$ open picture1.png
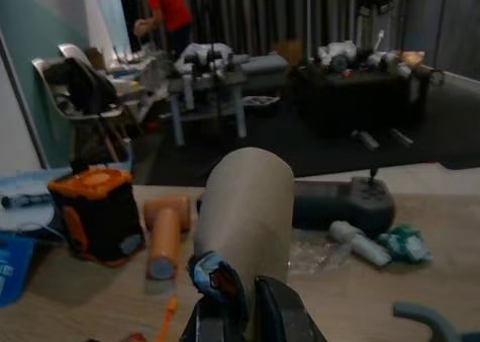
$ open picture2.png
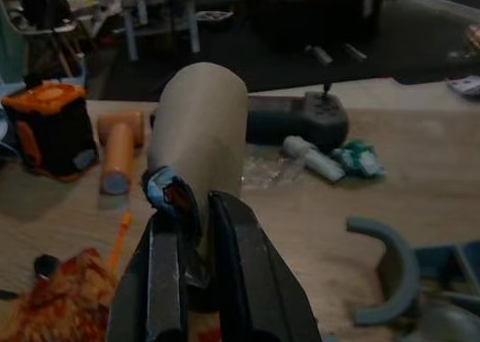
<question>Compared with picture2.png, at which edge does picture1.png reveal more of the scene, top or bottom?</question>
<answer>top</answer>
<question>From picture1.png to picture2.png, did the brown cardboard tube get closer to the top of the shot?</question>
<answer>yes</answer>
